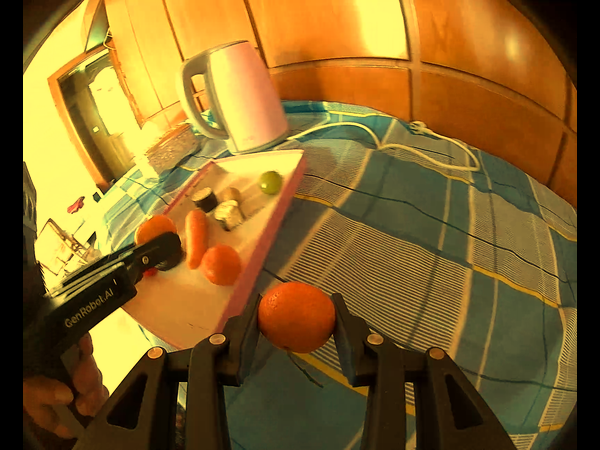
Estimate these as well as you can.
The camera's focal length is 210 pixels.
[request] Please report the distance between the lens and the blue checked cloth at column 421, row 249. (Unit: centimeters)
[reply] Around 19.2cm.
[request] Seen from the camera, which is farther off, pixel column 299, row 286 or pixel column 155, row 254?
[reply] Pixel column 155, row 254.
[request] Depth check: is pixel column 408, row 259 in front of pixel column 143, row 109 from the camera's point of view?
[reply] Yes.
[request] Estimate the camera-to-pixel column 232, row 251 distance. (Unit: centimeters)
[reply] Around 19.1cm.
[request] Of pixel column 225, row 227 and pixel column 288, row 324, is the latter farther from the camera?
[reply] No.
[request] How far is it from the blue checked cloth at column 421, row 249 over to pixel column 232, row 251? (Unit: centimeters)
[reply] Around 18.9cm.
